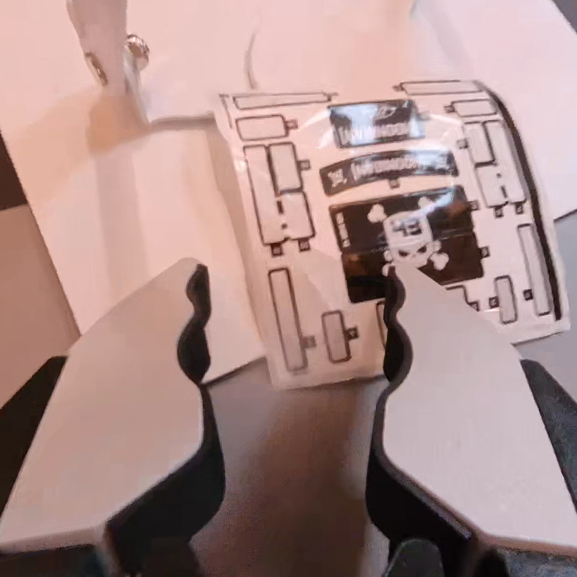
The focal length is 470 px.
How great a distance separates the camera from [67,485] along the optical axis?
6.7 cm

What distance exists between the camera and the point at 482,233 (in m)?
0.157

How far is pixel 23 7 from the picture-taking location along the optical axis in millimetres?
175

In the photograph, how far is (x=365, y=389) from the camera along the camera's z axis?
0.490ft

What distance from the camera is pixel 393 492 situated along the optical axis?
0.069 metres

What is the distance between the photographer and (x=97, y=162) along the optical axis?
16.0 cm

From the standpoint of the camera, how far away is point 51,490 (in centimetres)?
6.6

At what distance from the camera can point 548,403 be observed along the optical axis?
8.0 centimetres

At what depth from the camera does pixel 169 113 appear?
0.165 meters
